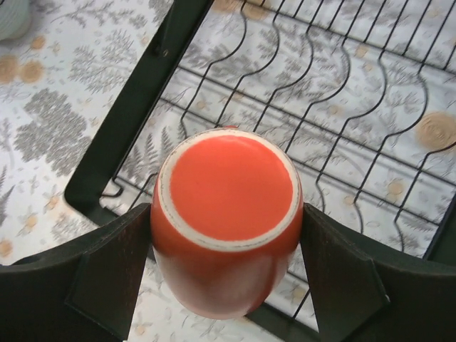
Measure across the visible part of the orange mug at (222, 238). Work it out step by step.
Physical size ≈ 9.2 cm
Endpoints: (210, 318), (239, 130)
Apparent size = √((239 - 210)² + (318 - 130)²) = 190 px
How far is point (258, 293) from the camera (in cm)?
12.5
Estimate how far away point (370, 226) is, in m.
0.25
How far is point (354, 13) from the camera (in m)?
0.28
